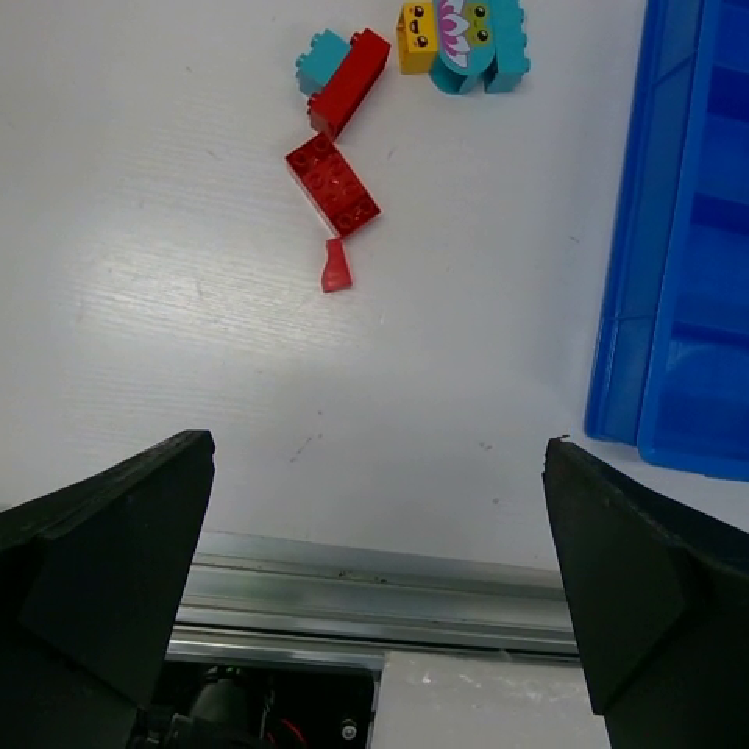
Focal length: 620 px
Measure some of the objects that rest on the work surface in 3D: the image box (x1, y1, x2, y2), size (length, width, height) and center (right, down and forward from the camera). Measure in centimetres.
1. teal toy brick: [296, 30, 351, 97]; [3.7, 2.3, 3.1]; [-3.5, -19.6, 39.5] cm
2. small red plastic piece: [309, 30, 390, 140]; [6.7, 2.5, 3.1]; [-1.7, -18.4, 39.7] cm

